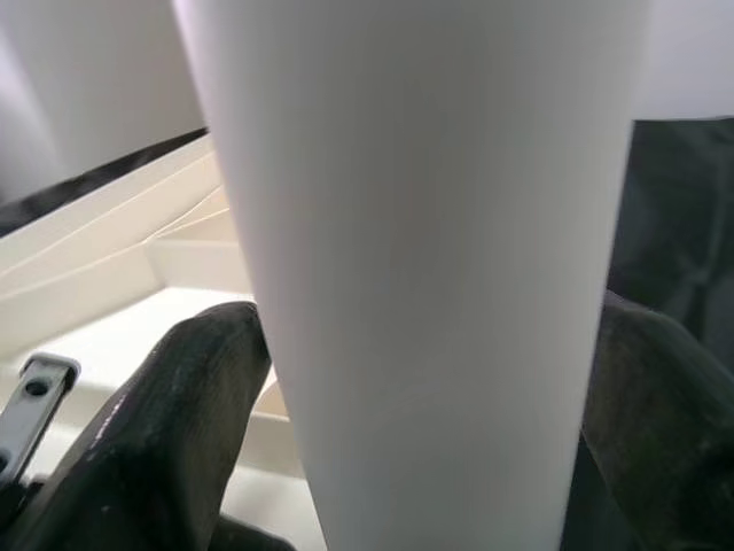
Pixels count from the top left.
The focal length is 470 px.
### the camera and the point at x=202, y=338 more than 12 centimetres apart?
No

### What's the camera's distance to the point at x=412, y=447 (centimeters)? A rough figure will do. Don't use digits.
Six centimetres

### Say the depth of the point at x=333, y=490. Report lengths in centimeters. A rough figure will do. Don't use digits.
Seven centimetres

### Could you check if the point at x=679, y=358 is closer to the camera than 4.9 centimetres?
No

